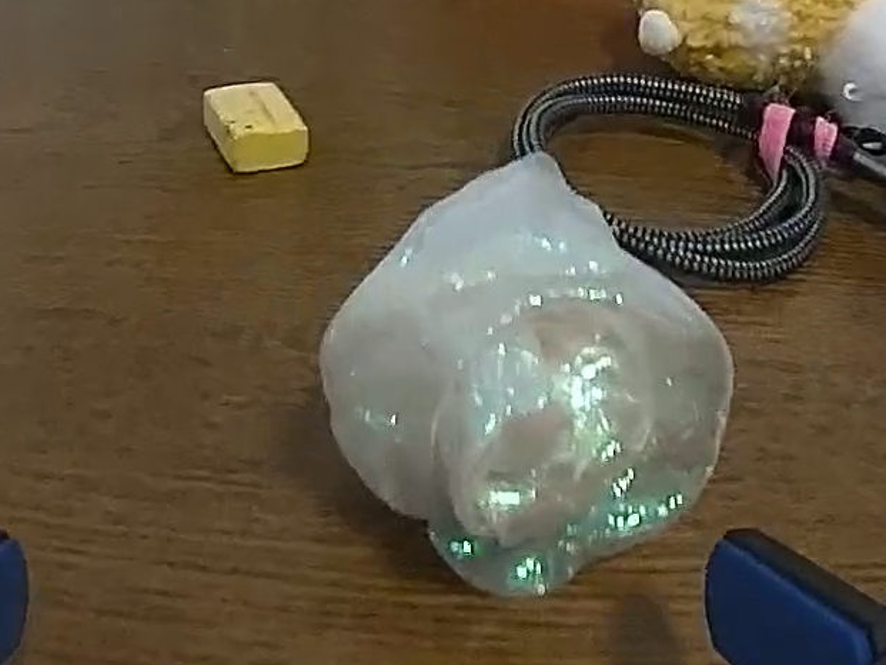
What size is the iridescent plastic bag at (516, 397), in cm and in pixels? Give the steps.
True size ~ 5.3 cm
Opposite edges: (402, 512), (648, 267)
Size in the image = sqrt((648 - 402)**2 + (512 - 267)**2) = 347 px
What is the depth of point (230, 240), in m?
0.260
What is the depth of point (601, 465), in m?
0.153
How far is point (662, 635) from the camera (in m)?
0.168
